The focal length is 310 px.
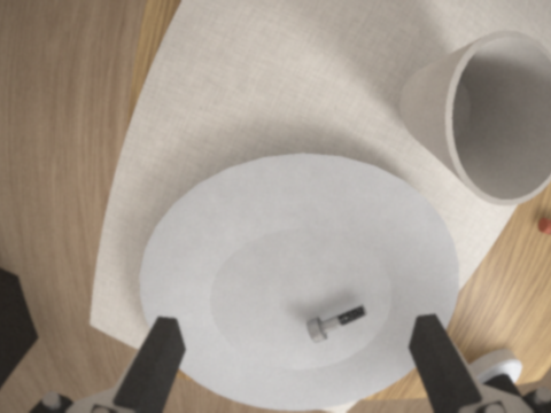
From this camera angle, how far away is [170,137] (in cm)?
18.8

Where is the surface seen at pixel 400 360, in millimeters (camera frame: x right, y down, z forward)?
(109, 137, 234)

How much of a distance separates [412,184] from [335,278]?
0.086 m

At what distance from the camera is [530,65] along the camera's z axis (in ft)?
0.327

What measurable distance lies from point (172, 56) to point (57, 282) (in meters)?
1.307

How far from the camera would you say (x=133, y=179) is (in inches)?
7.82

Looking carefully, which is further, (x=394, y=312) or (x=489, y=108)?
(x=394, y=312)

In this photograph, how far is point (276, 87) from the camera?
0.175 meters

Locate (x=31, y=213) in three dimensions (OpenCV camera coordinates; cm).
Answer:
(-96.1, 2.9, 95.3)

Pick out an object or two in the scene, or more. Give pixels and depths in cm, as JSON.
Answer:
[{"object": "plate", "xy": [295, 271], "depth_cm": 21.4}, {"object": "cup", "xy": [493, 115], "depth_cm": 14.8}, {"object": "bolt", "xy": [334, 322], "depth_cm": 21.4}]

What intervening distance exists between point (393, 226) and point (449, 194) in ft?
0.166

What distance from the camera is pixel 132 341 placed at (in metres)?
0.255

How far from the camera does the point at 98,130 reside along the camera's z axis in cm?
83.9

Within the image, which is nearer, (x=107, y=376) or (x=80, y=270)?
(x=80, y=270)

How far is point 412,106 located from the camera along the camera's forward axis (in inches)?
5.73

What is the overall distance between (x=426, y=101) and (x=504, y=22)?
4.97 inches

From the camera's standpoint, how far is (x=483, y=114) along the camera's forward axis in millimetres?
156

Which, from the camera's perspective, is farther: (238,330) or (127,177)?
(238,330)
